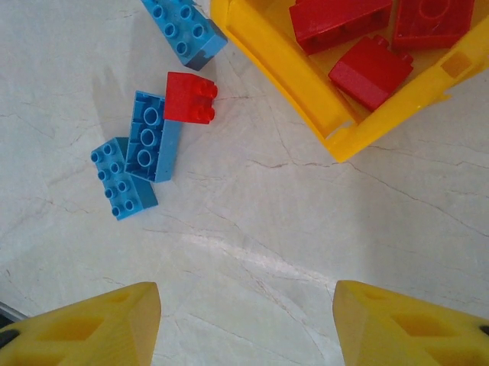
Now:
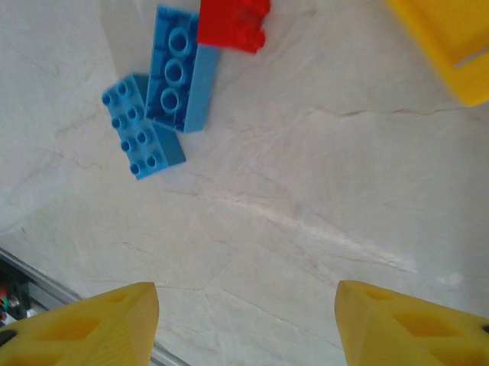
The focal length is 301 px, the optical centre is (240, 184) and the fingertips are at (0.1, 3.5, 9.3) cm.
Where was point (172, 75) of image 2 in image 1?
[146, 140]
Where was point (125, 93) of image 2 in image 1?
[110, 152]
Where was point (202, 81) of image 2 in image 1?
[169, 144]
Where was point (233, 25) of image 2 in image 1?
[189, 105]
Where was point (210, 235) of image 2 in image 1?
[178, 265]
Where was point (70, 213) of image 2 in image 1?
[56, 254]
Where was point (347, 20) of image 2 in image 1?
[269, 102]
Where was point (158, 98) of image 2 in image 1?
[135, 156]
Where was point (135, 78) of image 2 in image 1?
[118, 141]
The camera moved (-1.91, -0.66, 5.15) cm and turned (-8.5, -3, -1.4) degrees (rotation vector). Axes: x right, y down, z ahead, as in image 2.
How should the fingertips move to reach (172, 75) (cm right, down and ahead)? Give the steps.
Match in image 1: (146, 140)
Lens distortion: small
Without the rotation = (146, 140) rotated by (8.5, 3, 1.4) degrees = (162, 92)
Disparity in y = 92 - 75 = 17 px
Pixels from centre = 92 - 184 = -92 px
Depth = (focal length × move down - pixels from centre × move ahead) / disparity = (301 × (-0.66) - (-92) × 5.15) / 17 = (-198.66 - (-473.8)) / 17 = 275.14 / 17 = 16.2 cm
Right of the camera = (x - centre x) × depth / focal length = (172 - 240) × 16.2 / 301 = -3.7 cm
Down from the camera = (y - centre y) × depth / focal length = (75 - 184) × 16.2 / 301 = -5.9 cm
From the fingertips = (right, down, depth) - fingertips = (-3.7, -5.9, 16.2) - (0.1, 3.5, 9.3) = (-3.8, -9.4, 6.9) cm
Is that point where the fingertips would close? no
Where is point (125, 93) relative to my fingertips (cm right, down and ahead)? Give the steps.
Match in image 1: (110, 152)
Lens distortion: small
Without the rotation = (110, 152) rotated by (8.5, 3, 1.4) degrees = (126, 104)
Disparity in y = 104 - 93 = 11 px
Pixels from centre = 104 - 184 = -80 px
Depth = (focal length × move down - pixels from centre × move ahead) / disparity = (301 × (-0.66) - (-80) × 5.15) / 11 = (-198.66 - (-412)) / 11 = 213.34 / 11 = 19.4 cm
Right of the camera = (x - centre x) × depth / focal length = (125 - 240) × 19.4 / 301 = -7.4 cm
Down from the camera = (y - centre y) × depth / focal length = (93 - 184) × 19.4 / 301 = -5.9 cm
From the fingertips = (right, down, depth) - fingertips = (-7.4, -5.9, 19.4) - (0.1, 3.5, 9.3) = (-7.5, -9.4, 10.1) cm
Is that point where the fingertips would close? no
